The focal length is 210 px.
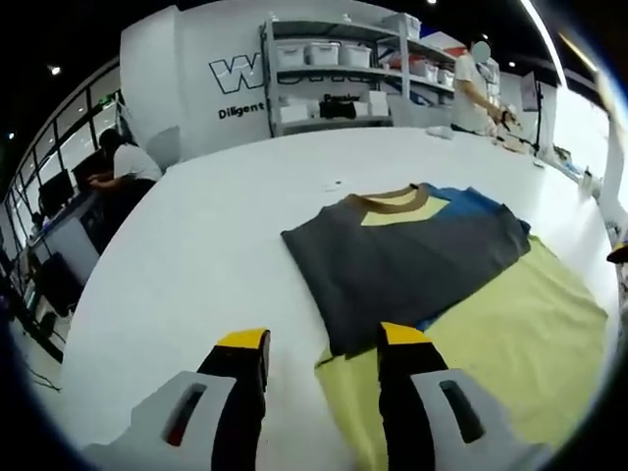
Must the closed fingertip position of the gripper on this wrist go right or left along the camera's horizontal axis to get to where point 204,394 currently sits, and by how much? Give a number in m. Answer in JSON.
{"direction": "left", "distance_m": 0.035}

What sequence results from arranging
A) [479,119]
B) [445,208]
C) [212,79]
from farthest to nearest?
1. [212,79]
2. [479,119]
3. [445,208]

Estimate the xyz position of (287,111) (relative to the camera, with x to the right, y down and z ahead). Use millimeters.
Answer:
(-287, -1128, 1636)

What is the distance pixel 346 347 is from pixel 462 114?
68.69 inches

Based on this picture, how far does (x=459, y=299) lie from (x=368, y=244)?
0.353 feet

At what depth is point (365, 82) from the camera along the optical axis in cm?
223.2

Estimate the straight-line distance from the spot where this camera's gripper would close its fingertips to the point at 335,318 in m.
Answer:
0.027

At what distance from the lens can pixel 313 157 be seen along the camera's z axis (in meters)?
0.501

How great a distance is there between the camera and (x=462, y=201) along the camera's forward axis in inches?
10.86

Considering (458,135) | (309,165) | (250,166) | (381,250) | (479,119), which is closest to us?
(381,250)

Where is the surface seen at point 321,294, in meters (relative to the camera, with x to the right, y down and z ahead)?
(0.002, 0.048, 0.164)

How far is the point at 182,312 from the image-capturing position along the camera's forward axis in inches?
6.25

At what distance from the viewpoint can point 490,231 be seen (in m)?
0.211

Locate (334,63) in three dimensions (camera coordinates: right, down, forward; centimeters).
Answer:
(14.8, -165.0, 148.5)

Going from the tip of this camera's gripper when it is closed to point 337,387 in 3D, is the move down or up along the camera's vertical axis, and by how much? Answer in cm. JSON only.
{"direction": "down", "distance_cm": 4.7}

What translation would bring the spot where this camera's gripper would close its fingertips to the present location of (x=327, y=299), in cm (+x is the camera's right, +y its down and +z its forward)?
(0.9, 0.0, 3.4)

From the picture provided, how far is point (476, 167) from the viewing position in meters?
0.447

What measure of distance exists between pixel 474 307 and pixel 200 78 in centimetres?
265.6

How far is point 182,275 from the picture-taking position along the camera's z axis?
0.651 ft

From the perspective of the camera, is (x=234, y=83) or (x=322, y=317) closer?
(x=322, y=317)

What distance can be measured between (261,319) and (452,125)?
1754 millimetres

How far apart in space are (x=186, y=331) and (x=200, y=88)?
2.503 m

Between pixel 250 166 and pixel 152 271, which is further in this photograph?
pixel 250 166

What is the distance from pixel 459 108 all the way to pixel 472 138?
1.448 feet

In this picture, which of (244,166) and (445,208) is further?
(244,166)

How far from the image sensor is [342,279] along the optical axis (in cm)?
17.6

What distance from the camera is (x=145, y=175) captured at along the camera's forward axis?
1170 millimetres
